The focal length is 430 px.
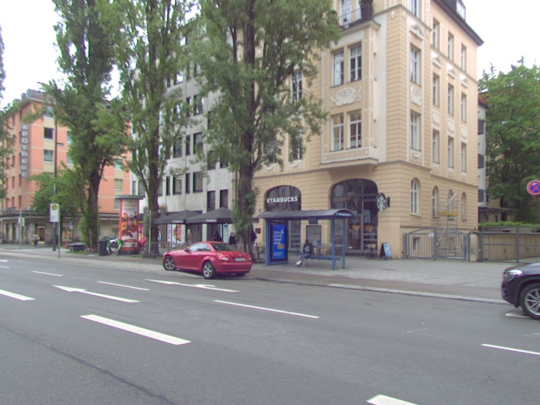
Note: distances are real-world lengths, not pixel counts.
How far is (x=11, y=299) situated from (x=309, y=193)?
2114 centimetres

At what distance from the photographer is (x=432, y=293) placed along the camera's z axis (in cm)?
1174

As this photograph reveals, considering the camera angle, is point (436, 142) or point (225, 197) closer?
point (436, 142)

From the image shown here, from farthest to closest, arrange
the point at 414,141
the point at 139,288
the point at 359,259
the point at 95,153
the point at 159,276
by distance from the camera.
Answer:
the point at 95,153 > the point at 414,141 > the point at 359,259 > the point at 159,276 > the point at 139,288

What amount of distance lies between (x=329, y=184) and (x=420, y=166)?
5.67 m

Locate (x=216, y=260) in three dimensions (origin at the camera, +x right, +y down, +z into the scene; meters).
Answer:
(-1.88, 2.04, 15.44)

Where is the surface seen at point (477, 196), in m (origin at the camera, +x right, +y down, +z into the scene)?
(17.85, -0.52, 36.71)

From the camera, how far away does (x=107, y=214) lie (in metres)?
64.0

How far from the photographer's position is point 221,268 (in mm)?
15327

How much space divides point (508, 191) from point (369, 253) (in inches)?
1327

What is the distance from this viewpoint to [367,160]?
25147 mm

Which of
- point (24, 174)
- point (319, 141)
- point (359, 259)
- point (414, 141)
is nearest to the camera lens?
point (359, 259)

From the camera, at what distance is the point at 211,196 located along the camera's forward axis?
37368mm

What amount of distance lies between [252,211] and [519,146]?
4153 centimetres

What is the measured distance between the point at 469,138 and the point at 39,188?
51976 mm

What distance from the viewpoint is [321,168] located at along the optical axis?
27.4 metres

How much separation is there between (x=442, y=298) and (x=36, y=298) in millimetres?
10018

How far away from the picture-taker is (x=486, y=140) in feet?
189

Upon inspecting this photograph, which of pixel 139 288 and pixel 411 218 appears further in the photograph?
pixel 411 218

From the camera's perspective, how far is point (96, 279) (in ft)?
50.6

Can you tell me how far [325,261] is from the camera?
22.7 meters

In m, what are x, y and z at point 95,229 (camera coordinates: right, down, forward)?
(-13.68, 2.07, 34.58)

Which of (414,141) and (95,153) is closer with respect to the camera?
(414,141)
